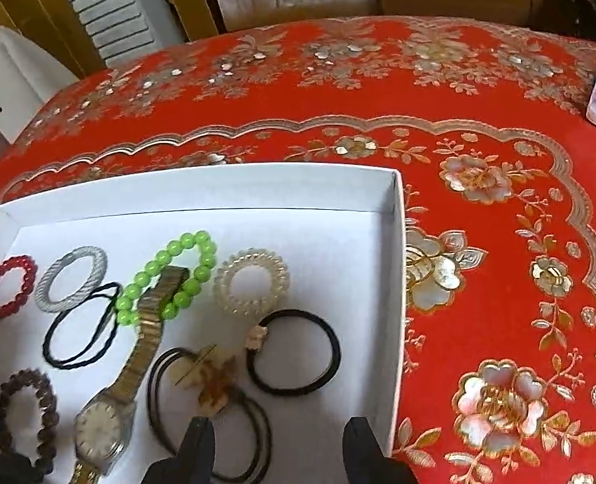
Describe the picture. A white open box holds a watch, beaded bracelets and hair ties on a table with a red floral cloth, with two dark gripper tips at the bottom edge.
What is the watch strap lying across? The watch strap is lying across a bright green beaded bracelet.
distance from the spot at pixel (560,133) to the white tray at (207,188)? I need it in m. Approximately 0.279 meters
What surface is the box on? It is on a table covered with a red cloth that has a gold and silver floral pattern.
